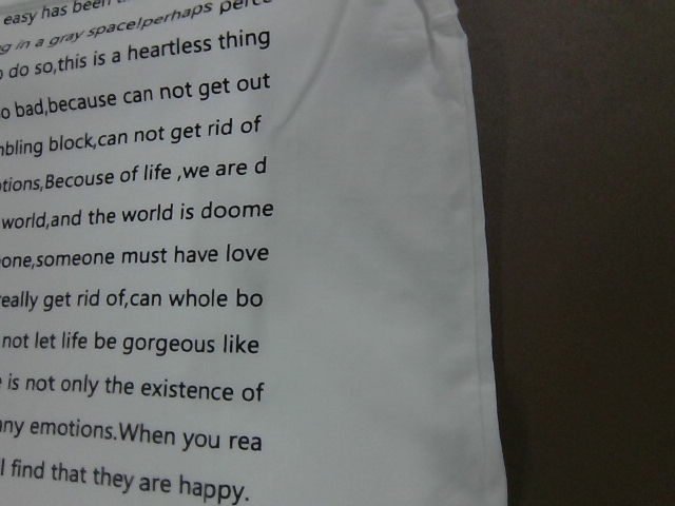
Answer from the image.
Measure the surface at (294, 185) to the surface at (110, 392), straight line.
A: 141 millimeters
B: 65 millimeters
A
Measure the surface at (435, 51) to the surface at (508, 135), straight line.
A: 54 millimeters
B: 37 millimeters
A
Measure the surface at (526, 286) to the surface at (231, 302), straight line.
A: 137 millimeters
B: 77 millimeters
A
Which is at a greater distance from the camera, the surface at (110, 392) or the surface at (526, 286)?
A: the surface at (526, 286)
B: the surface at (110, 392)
B
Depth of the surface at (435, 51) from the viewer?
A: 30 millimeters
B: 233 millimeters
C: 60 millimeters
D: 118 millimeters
B
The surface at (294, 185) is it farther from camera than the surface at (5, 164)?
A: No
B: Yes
A
